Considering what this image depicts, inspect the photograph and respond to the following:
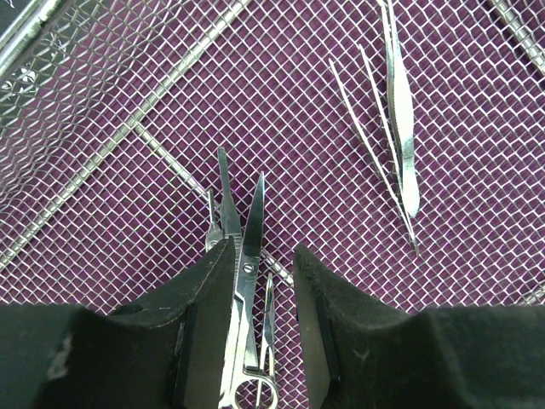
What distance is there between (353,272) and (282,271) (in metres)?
0.037

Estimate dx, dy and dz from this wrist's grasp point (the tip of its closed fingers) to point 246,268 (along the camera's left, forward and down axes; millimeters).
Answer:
(8, 15, 12)

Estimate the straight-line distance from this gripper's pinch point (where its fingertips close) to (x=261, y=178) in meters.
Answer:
0.034

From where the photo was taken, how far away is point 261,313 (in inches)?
7.00

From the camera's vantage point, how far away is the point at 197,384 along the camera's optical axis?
0.244 feet

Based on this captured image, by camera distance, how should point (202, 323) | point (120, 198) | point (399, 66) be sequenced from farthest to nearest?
point (120, 198), point (399, 66), point (202, 323)

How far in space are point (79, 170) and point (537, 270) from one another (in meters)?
0.240

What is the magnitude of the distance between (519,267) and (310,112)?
5.38 inches

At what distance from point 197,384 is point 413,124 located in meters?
0.141

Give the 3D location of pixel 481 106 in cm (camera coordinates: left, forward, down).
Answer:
(-10.0, 15.3, -4.6)

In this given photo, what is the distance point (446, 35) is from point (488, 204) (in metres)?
0.083

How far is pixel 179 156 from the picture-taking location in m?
0.159

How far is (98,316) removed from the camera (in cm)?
3.8

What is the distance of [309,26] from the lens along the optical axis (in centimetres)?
14.5

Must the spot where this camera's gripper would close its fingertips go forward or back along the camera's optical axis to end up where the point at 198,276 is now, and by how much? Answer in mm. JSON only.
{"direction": "back", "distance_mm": 50}

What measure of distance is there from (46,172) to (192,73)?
0.282 ft

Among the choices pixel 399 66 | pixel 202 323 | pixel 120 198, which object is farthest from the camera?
pixel 120 198

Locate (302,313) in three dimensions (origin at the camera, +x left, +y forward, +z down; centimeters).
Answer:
(-1.2, 10.5, 3.4)

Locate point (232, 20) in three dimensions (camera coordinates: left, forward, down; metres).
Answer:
(0.015, 0.146, -0.082)

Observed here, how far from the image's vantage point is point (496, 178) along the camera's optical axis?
0.532 ft

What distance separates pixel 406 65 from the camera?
5.93 inches

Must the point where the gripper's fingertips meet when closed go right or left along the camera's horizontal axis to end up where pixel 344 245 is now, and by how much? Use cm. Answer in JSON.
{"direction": "right", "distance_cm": 4.2}

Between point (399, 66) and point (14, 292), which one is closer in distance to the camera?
point (399, 66)

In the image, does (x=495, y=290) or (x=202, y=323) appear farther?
(x=495, y=290)

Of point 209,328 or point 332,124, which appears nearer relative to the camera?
point 209,328

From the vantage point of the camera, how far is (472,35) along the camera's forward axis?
14.7cm

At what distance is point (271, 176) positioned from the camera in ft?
0.531
